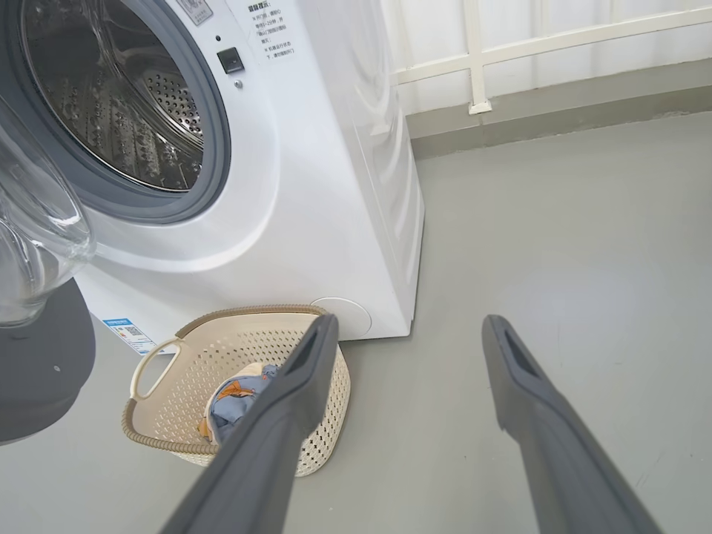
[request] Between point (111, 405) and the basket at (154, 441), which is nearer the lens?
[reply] The basket at (154, 441)
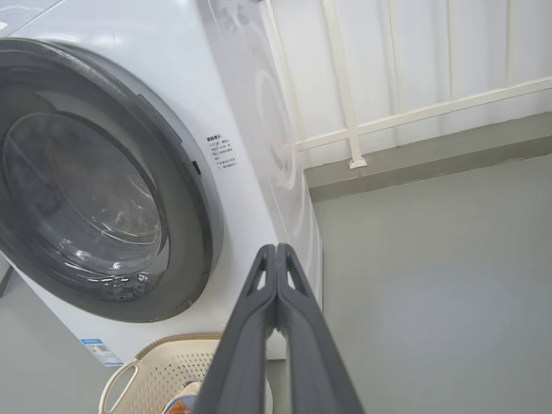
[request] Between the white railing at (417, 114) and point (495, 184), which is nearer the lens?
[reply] Point (495, 184)
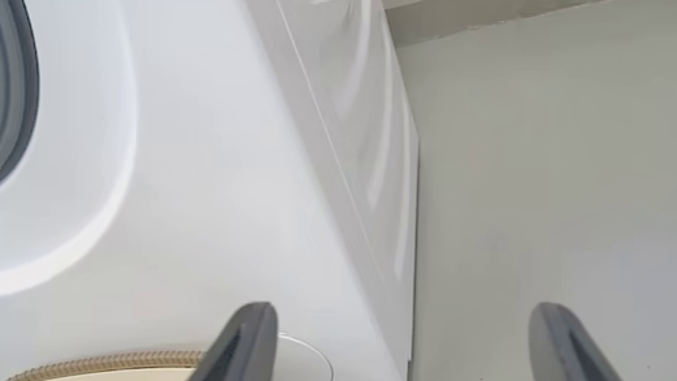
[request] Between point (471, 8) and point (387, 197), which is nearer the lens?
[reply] Point (387, 197)
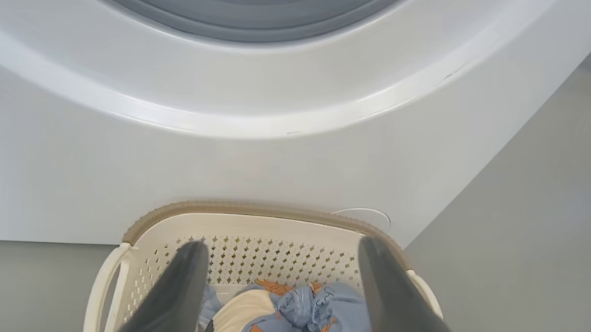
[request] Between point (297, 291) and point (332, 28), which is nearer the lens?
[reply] Point (332, 28)
